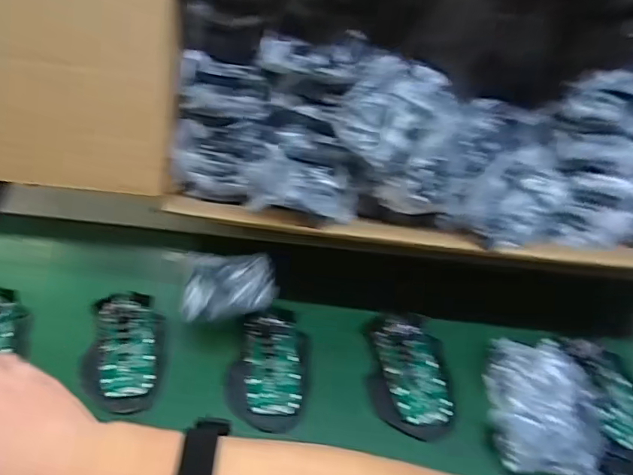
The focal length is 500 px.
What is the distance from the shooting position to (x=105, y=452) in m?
0.240

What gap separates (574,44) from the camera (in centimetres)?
44.8

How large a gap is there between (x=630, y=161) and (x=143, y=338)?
0.422 m

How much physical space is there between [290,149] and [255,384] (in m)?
0.201

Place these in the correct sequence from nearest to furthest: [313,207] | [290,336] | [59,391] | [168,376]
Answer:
[59,391], [313,207], [168,376], [290,336]

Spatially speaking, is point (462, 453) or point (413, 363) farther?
point (413, 363)

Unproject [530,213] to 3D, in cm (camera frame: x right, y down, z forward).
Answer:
(15.6, -1.5, 41.7)

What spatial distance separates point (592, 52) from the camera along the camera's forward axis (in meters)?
0.445

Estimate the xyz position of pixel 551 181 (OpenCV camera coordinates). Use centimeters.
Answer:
(16.8, -3.8, 41.4)

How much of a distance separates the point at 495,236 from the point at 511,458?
17.8 cm

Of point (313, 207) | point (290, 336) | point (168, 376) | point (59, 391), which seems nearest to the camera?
point (59, 391)

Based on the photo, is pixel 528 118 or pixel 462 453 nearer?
pixel 462 453

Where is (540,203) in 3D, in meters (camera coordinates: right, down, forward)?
(0.161, -0.022, 0.413)

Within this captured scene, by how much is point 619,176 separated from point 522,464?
0.237 metres

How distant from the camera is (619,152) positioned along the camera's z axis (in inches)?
17.43

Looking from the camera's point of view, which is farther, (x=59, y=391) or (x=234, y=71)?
(x=234, y=71)

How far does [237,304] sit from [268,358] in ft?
0.264

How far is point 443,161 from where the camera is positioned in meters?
0.411

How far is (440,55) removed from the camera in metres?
0.462

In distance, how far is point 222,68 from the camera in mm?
408

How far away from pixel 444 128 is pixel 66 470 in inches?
13.44

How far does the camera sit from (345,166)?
1.403ft

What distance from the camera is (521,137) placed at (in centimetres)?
45.4
